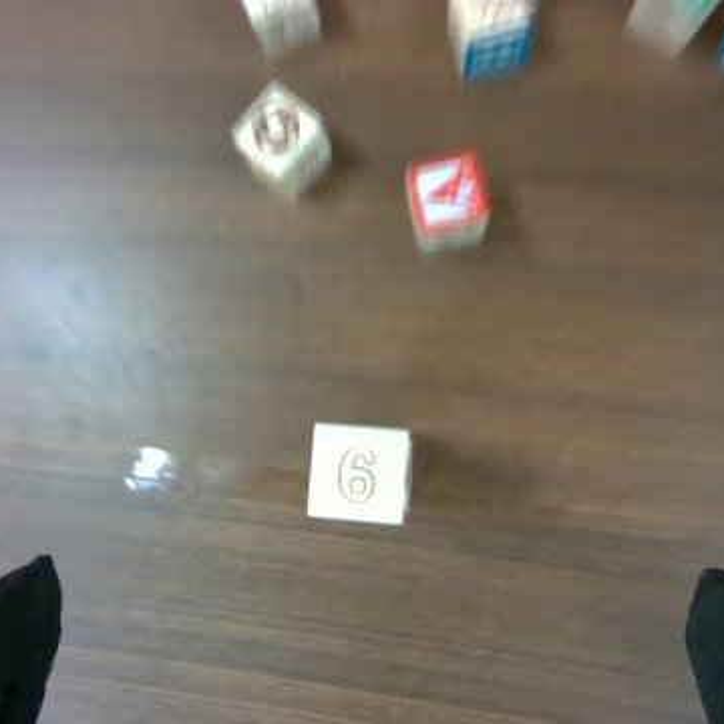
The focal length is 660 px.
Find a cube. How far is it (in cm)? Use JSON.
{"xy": [360, 473], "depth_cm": 20.4}
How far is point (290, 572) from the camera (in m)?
0.29
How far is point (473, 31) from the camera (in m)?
0.28
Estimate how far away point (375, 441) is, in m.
0.20
